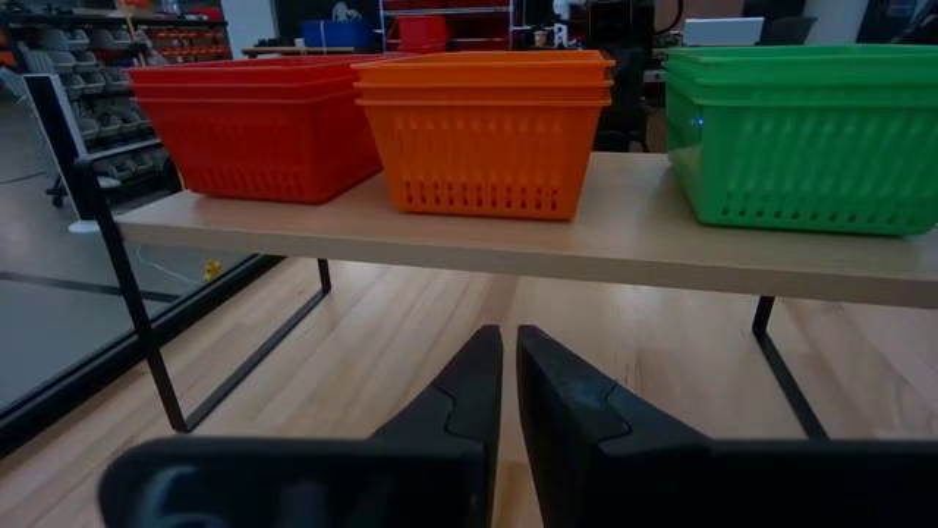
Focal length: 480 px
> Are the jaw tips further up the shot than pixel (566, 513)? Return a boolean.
true
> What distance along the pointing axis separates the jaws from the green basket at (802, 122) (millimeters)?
approx. 102 mm
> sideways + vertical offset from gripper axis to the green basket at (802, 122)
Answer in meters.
0.123 m to the right, 0.046 m up
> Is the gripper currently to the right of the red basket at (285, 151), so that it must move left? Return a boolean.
true
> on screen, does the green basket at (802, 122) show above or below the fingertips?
above
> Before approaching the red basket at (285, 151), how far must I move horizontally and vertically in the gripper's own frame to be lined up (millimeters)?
107 mm to the left, 29 mm up
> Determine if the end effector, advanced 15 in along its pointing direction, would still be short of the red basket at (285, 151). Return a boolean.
false
